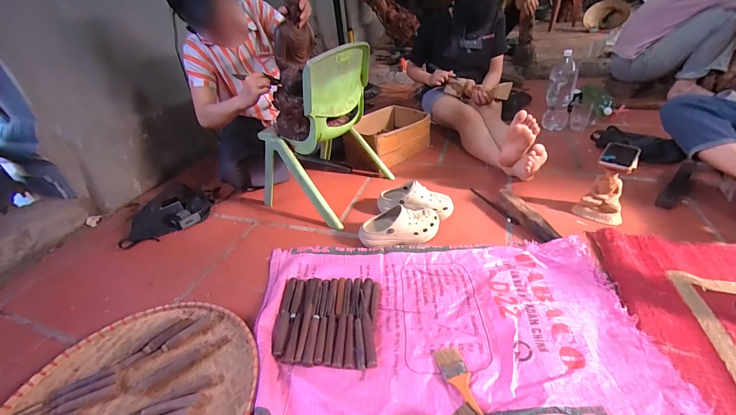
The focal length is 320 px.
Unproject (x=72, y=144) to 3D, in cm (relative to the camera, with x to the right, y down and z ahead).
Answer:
(-111.3, -23.6, 122.0)

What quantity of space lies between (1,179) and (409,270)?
151.8 cm

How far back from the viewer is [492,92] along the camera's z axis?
143.7 centimetres

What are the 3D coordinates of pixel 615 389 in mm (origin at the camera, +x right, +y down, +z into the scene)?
(432, 316, 564)

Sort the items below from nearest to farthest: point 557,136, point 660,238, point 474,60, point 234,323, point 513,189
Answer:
point 234,323, point 660,238, point 513,189, point 557,136, point 474,60

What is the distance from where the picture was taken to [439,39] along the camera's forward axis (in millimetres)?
1710

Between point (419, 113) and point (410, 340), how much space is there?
1031 mm

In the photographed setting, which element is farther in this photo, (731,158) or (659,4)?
(659,4)

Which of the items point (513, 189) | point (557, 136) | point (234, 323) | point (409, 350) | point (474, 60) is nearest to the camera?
point (409, 350)

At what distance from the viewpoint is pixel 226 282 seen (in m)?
0.870

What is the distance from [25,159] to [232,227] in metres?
0.815

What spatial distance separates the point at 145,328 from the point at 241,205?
0.539 metres

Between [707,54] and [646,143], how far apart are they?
2.411 ft

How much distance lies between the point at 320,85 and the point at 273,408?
0.752 metres

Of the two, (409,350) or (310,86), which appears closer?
(409,350)

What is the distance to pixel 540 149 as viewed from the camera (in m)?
0.997

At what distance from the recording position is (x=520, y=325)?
0.668m

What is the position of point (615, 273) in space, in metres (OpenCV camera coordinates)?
(0.587, 0.156, 0.767)

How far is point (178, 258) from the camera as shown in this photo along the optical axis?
0.951m

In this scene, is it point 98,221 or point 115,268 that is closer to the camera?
point 115,268

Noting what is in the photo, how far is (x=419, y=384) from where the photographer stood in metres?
0.602

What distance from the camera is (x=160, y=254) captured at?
0.979 meters

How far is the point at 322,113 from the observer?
36.54 inches
